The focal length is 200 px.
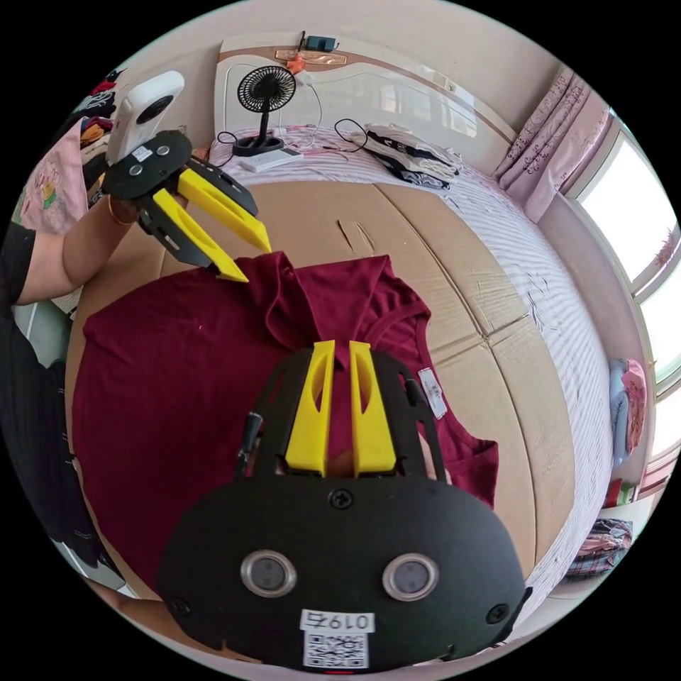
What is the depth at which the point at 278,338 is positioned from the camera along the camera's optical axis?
9.76 inches

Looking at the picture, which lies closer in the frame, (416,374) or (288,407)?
(288,407)

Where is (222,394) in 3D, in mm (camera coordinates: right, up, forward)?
(-142, -59, 211)

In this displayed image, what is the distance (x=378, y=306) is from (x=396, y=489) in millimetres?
283

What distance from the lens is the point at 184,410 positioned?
0.19 meters

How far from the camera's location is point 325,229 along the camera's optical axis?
36.9cm

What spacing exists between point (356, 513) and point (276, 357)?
0.22 m

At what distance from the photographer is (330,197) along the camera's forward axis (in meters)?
0.43

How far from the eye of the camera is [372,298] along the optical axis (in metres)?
0.31

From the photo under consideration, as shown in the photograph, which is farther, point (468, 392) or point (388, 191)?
point (388, 191)

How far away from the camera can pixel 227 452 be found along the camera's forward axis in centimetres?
18.7

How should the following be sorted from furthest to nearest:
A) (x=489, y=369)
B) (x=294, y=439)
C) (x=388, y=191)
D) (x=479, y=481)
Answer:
(x=388, y=191), (x=489, y=369), (x=479, y=481), (x=294, y=439)

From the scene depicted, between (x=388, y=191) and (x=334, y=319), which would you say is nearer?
(x=334, y=319)

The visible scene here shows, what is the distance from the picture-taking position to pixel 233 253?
299mm

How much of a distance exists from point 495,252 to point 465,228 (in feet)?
0.54

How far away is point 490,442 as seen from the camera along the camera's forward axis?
9.46 inches

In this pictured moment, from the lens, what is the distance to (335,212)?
40.1 cm

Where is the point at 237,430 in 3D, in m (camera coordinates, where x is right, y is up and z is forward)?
(-0.119, -0.097, 0.200)

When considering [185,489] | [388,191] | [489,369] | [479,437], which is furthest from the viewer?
[388,191]

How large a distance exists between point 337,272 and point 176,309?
25.4 centimetres

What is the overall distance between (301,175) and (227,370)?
595 mm

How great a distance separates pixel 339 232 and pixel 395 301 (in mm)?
193

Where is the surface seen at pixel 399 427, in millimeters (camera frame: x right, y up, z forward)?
(22, -31, 70)
